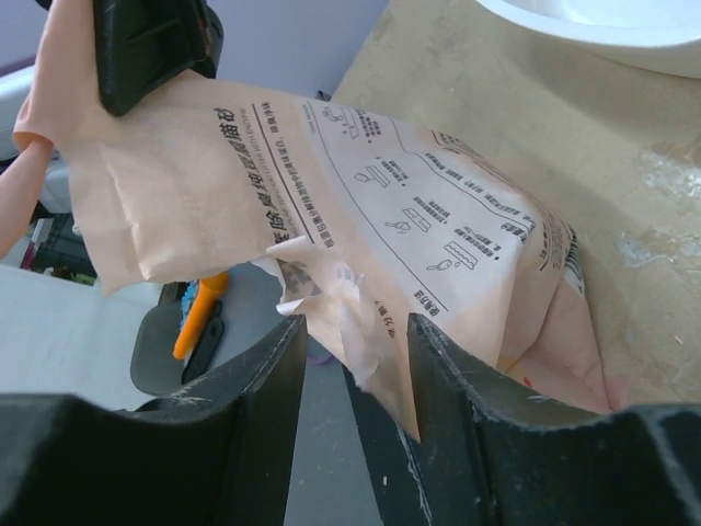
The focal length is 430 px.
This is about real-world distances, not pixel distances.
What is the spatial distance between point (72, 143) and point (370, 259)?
13.2 centimetres

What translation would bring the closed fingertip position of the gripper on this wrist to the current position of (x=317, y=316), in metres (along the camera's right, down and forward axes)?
(-0.017, 0.002, 0.037)

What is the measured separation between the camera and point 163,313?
1.48m

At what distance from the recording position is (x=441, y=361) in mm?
98

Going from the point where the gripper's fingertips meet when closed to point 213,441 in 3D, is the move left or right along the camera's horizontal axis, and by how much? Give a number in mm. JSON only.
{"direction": "left", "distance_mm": 18}

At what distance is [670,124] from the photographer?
0.794ft

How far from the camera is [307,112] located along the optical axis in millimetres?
258

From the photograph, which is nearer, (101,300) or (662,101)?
(662,101)

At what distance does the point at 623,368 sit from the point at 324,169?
19.2cm

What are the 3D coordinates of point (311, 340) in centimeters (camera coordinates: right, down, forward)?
(-5.4, 8.0, 49.1)

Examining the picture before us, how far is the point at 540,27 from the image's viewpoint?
0.23 meters

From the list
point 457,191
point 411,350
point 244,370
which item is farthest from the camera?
point 457,191

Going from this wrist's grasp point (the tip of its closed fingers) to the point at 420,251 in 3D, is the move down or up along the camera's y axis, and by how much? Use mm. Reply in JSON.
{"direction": "up", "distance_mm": 26}

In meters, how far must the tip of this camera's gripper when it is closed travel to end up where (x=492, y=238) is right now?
0.08

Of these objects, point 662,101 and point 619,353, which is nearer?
point 619,353

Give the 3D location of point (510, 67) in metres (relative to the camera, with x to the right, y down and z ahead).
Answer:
(0.130, -0.173, 0.366)

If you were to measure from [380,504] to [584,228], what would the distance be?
0.811ft

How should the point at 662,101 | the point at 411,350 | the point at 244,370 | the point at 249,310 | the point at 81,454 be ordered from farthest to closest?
the point at 249,310 > the point at 662,101 > the point at 411,350 > the point at 244,370 > the point at 81,454

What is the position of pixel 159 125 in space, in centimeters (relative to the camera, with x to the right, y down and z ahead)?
(-9.8, -7.1, 20.9)

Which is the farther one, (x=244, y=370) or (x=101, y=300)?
(x=101, y=300)

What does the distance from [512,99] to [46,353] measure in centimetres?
259.2

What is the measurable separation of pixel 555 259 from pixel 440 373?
0.14 metres

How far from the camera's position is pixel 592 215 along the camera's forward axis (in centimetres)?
26.6

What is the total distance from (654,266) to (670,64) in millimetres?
99

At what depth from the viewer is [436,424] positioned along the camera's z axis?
0.292 feet

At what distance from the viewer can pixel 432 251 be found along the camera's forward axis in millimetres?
198

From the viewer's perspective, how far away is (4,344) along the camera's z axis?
2101mm
